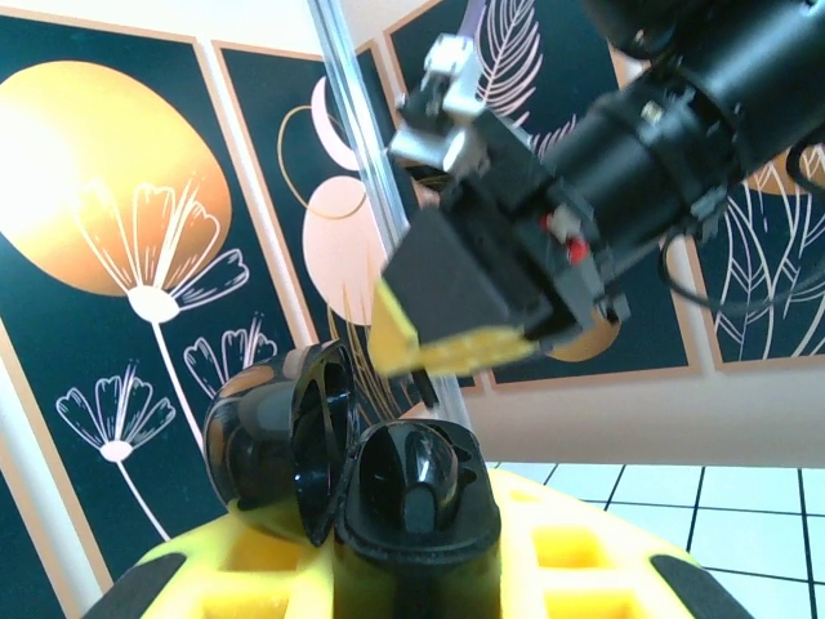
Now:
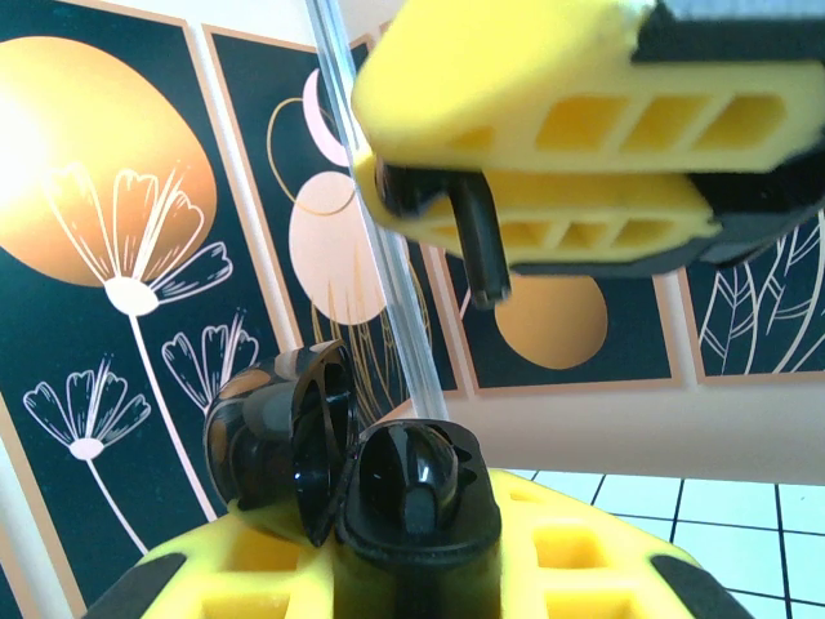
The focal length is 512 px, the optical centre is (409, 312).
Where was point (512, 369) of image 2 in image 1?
[527, 364]
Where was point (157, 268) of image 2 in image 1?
[177, 276]
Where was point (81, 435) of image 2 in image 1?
[111, 438]
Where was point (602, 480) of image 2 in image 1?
[622, 470]
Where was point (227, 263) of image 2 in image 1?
[243, 269]
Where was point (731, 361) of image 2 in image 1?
[748, 347]
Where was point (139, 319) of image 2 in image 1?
[162, 325]
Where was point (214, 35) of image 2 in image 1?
[224, 50]
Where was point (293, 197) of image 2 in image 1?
[305, 203]
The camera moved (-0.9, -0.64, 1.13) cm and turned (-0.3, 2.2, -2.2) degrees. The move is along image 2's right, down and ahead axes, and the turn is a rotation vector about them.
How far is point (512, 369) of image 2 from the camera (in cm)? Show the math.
In image 1: (527, 364)
Lens distortion: small
With the camera's turn undone = (527, 364) rotated by (0.3, -2.2, 2.2) degrees = (504, 365)
Shift in x = 504 - 512 = -8 px, too small to triangulate
Depth by eye ≈ 84.5 cm
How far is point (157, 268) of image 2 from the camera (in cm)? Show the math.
In image 1: (177, 276)
Lens distortion: small
With the camera's turn undone = (177, 276) rotated by (0.3, -2.2, 2.2) degrees = (154, 263)
Shift in y = 263 - 268 = -5 px, too small to triangulate
Depth by eye ≈ 57.6 cm
